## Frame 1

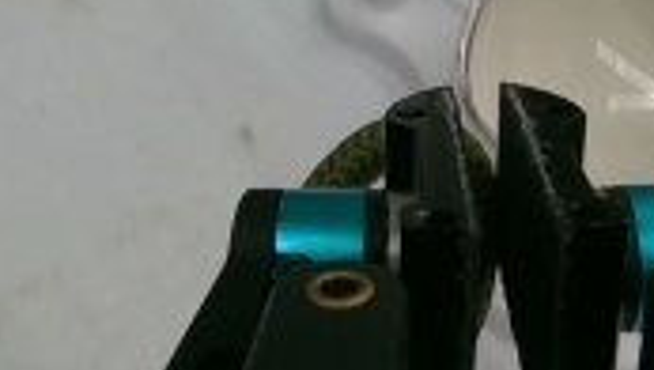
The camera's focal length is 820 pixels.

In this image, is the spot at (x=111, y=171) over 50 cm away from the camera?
no

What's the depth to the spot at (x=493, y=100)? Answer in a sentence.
The camera is separated from the spot at (x=493, y=100) by 27.2 cm.

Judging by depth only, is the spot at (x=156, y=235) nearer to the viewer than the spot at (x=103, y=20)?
yes

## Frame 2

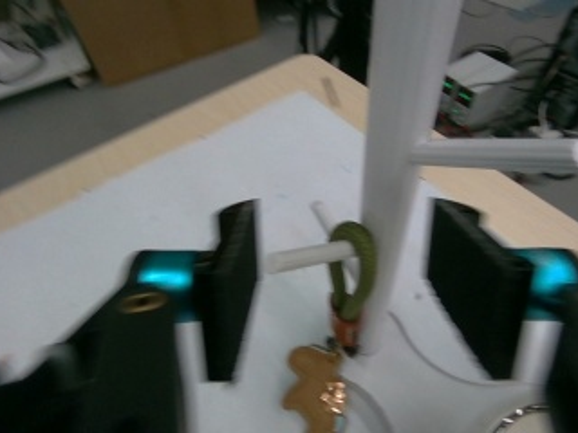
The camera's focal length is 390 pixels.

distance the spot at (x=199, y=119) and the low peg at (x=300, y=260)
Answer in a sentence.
The vector from the spot at (x=199, y=119) to the low peg at (x=300, y=260) has a length of 37.5 cm.

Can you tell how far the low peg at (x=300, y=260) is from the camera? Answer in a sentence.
Measured from the camera, the low peg at (x=300, y=260) is 13.2 cm away.

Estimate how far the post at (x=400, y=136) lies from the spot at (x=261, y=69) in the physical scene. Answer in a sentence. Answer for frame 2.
Measured in 3D, the distance from the spot at (x=261, y=69) to the post at (x=400, y=136) is 168.8 cm.

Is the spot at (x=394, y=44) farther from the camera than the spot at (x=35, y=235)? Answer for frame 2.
no

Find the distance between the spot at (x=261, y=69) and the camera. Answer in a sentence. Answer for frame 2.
Looking through the camera, the spot at (x=261, y=69) is about 168.0 cm away.

